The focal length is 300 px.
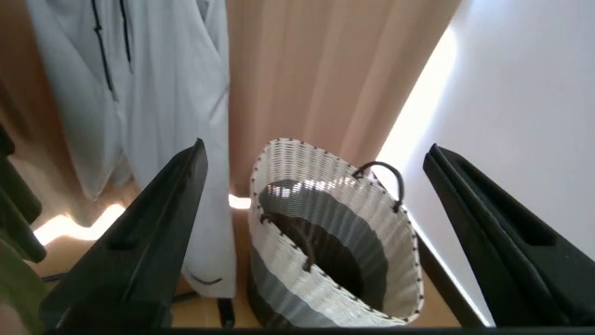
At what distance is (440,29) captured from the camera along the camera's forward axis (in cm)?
95.9

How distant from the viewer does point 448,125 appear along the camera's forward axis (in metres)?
0.995

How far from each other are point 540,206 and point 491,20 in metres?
0.521

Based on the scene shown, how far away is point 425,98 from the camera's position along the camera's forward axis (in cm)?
106.4

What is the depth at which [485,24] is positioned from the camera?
84.9 cm

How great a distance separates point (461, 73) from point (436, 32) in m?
0.159

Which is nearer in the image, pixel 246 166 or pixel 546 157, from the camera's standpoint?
pixel 546 157

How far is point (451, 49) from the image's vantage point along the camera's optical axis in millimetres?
951

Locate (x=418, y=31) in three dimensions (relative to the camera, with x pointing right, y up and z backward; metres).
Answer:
(0.395, 0.438, -0.963)

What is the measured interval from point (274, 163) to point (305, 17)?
0.413m

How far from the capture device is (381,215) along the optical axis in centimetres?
86.5

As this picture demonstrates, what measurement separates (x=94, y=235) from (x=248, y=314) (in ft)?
1.894

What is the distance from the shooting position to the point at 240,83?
898 millimetres

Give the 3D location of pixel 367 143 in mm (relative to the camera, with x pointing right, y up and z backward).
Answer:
(313, 107, -1310)

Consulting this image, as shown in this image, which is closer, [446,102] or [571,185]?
[571,185]

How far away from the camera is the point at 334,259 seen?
40.71 inches

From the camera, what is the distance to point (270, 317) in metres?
0.829

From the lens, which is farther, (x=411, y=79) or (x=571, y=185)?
(x=411, y=79)

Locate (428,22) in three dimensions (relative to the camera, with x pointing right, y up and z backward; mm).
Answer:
(417, 457, -945)

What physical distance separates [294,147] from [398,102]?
20.66 inches

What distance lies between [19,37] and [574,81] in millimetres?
1183
